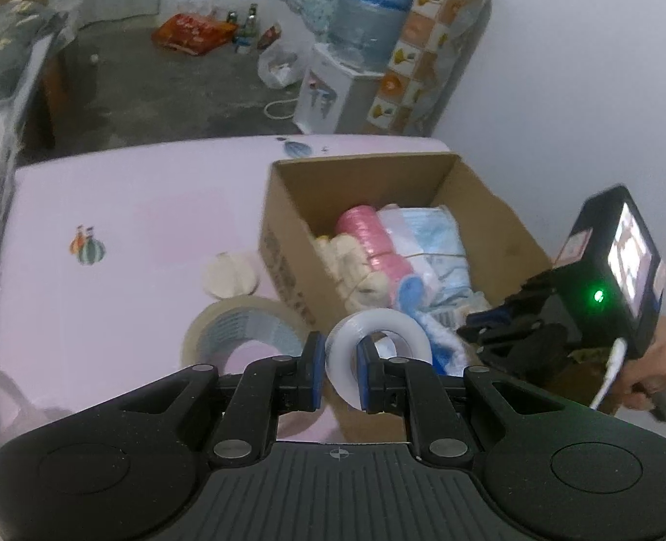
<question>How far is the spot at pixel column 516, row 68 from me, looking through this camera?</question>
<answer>Around 78.0 centimetres</answer>
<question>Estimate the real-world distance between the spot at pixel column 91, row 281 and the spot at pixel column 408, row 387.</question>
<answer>Around 32.1 centimetres</answer>
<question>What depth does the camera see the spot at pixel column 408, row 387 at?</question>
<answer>Around 8.6 centimetres</answer>
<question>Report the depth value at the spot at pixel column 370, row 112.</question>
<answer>Around 104.0 centimetres</answer>
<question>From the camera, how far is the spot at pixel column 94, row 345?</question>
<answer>Around 25.8 centimetres</answer>
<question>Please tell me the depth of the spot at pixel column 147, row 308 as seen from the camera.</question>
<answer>Around 29.4 centimetres</answer>
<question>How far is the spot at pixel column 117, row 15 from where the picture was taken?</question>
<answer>Around 173.3 centimetres</answer>
